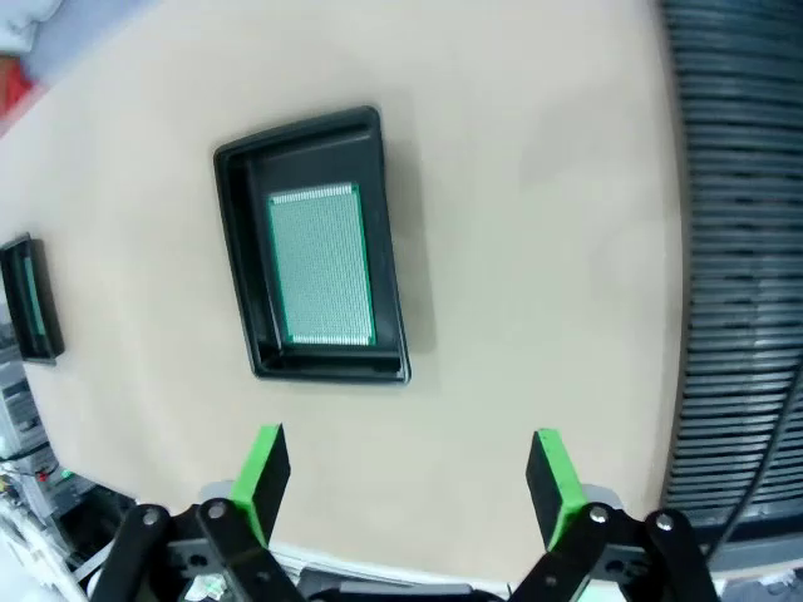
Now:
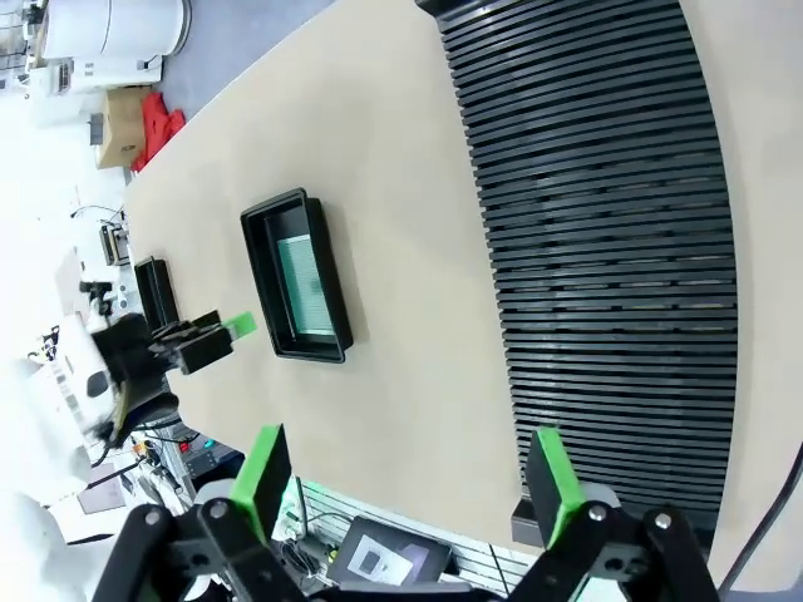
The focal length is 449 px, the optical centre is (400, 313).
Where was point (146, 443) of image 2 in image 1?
[3, 478]
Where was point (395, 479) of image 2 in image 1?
[442, 534]
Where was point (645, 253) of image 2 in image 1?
out of view
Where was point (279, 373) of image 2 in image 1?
[239, 402]
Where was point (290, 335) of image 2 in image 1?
[276, 346]
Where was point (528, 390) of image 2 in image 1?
[703, 397]
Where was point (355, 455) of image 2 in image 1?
[374, 510]
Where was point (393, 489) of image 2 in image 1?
[434, 547]
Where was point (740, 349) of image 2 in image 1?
out of view
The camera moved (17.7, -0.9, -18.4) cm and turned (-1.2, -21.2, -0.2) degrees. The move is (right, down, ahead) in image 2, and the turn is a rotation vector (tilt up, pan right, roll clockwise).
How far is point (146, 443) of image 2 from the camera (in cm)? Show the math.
Match in image 1: (3, 478)
Lens distortion: too large to triangulate
Depth ~ 184.2 cm
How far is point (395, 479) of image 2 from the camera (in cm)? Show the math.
Match in image 1: (442, 534)
Lens distortion: too large to triangulate
Depth ~ 52.2 cm
